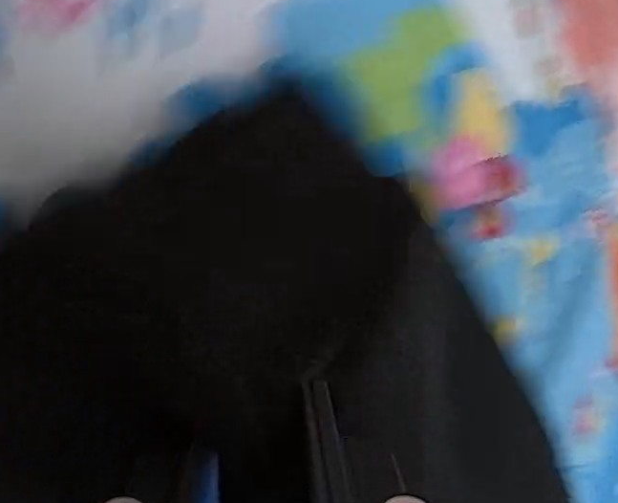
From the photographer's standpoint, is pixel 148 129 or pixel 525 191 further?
pixel 525 191

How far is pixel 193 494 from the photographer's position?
0.263 feet

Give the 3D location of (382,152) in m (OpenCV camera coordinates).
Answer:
(0.030, -0.039, 0.232)

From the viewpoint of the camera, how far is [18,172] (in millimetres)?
120

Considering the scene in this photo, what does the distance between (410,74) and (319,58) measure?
67 mm

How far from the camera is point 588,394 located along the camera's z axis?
1.254 ft

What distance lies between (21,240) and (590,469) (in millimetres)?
409

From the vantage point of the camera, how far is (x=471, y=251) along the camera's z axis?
0.917ft

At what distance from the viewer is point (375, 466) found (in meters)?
0.090

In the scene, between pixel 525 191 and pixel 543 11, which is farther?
pixel 543 11

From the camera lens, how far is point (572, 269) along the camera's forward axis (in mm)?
389

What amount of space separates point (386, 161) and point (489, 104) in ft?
0.430

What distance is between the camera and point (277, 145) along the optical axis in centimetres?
17.4

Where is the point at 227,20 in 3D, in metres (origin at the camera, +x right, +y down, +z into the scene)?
(-0.025, -0.073, 0.176)

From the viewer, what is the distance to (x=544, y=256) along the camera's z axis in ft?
1.165

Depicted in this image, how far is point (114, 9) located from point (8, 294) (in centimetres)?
8.2

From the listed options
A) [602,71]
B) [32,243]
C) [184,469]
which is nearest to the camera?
[184,469]

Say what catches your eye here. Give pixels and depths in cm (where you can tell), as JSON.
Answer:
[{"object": "pants", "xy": [197, 295]}, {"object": "cartoon-print bed sheet", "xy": [5, 29], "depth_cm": 12.0}]
